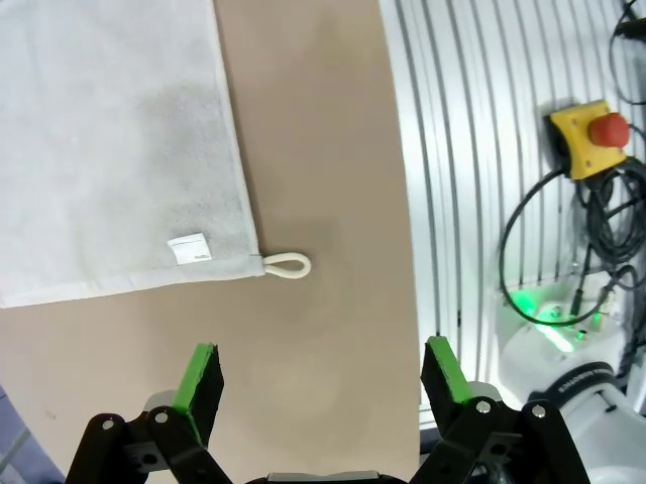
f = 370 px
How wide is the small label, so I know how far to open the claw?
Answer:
2.2 centimetres.
